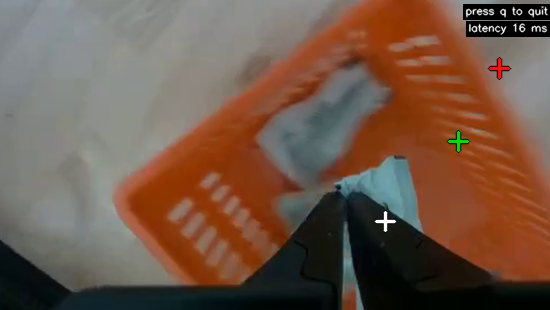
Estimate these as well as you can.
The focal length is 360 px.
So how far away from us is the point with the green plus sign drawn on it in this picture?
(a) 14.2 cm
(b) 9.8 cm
(a)
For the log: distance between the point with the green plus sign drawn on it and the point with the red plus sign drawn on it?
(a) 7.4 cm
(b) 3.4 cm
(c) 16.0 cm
(b)
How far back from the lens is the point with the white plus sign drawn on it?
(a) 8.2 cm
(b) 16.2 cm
(a)
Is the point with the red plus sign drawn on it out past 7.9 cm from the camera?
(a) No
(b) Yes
(b)
